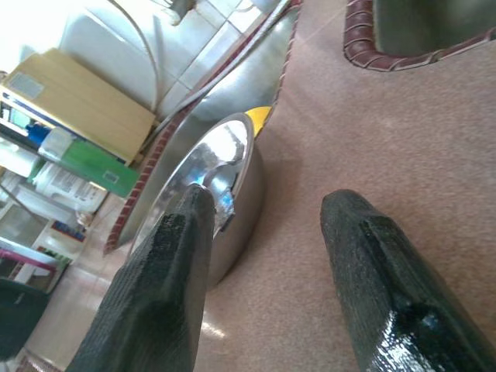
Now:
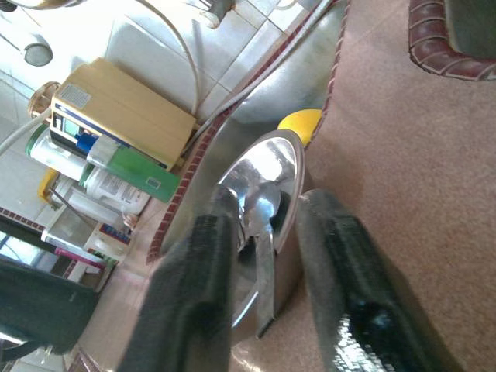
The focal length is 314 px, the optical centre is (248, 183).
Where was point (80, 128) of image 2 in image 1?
[32, 119]
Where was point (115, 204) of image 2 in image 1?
[67, 202]
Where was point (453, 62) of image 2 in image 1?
[374, 58]
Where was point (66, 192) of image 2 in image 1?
[12, 189]
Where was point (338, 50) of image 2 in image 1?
[289, 50]
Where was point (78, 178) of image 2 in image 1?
[27, 175]
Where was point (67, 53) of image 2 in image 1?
[17, 41]
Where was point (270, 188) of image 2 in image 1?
[226, 169]
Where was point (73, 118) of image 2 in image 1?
[23, 109]
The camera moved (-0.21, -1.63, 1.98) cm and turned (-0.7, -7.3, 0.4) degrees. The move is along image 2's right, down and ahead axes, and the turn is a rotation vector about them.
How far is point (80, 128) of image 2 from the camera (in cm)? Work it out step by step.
Same point in image 1: (32, 119)
Lens distortion: small
Corrected for the turn = (32, 119) rotated by (0.7, 7.3, -0.4) degrees = (86, 121)
Disparity in y = 121 - 128 = -7 px, too small to triangulate
Depth ~ 63.0 cm
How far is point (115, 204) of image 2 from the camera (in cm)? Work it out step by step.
Same point in image 1: (67, 202)
Lens distortion: small
Corrected for the turn = (67, 202) rotated by (0.7, 7.3, -0.4) degrees = (117, 198)
Disparity in y = 198 - 204 = -6 px, too small to triangulate
Depth ~ 89.1 cm
